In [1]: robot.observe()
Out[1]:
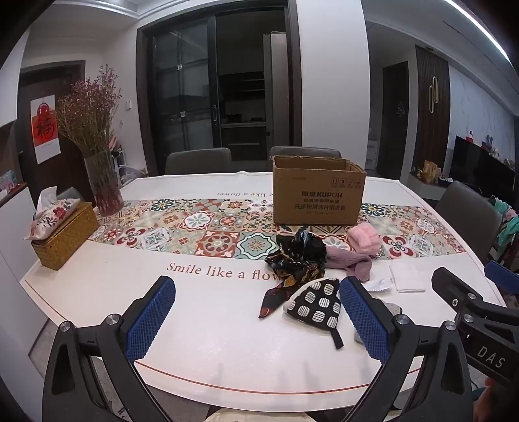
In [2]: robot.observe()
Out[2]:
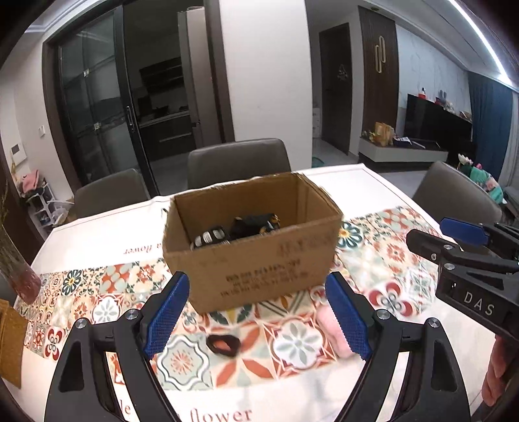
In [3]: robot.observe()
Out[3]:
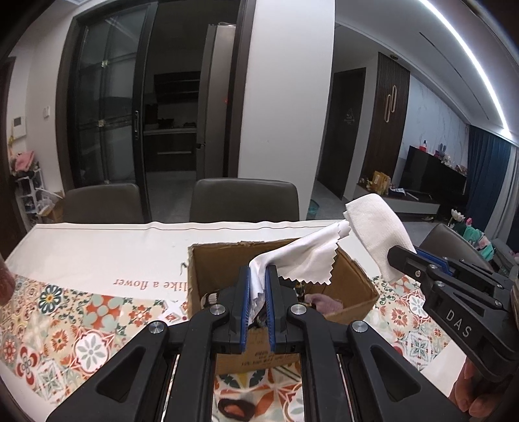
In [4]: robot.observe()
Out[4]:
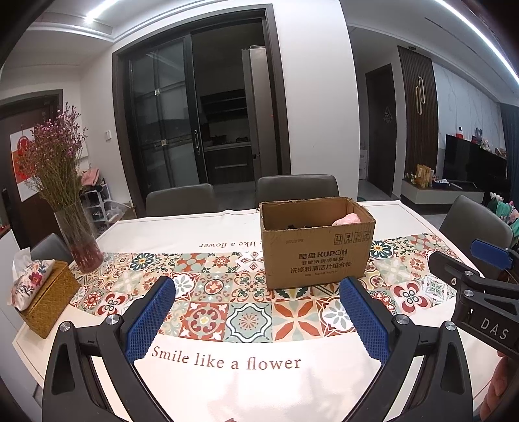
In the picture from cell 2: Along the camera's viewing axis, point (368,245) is 39.4 cm out.
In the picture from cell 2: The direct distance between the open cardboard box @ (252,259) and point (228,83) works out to 129.3 cm.
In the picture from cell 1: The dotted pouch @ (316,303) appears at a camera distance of 27.9 cm.
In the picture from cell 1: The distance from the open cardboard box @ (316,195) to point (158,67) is 207.5 cm.
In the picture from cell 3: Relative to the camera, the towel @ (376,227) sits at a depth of 15.5 cm.
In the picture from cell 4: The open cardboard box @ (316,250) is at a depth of 37.5 cm.
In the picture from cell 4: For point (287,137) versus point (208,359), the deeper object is point (287,137).
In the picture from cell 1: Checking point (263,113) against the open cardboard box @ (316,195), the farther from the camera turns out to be point (263,113).
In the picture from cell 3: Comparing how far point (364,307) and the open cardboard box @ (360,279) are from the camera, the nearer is point (364,307).
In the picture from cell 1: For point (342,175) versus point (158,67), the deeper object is point (158,67).
